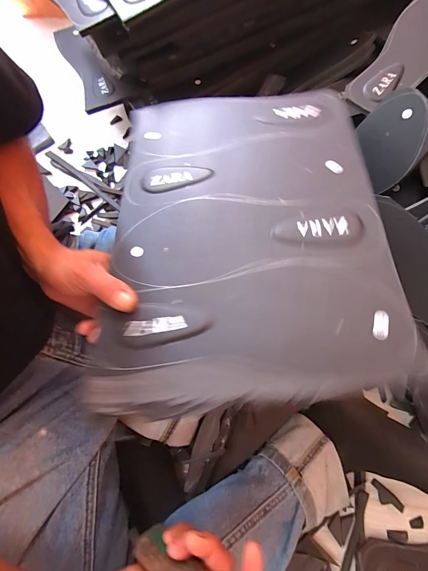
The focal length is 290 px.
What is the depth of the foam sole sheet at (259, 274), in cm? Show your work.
Edges: (87, 363), (427, 363)
Actual span: about 34.7 cm
Span in pixels = 427 - 87 = 340 px
Distance = focal length * actual span / span in pixels = 290 * 34.7 / 340 = 29.6 cm
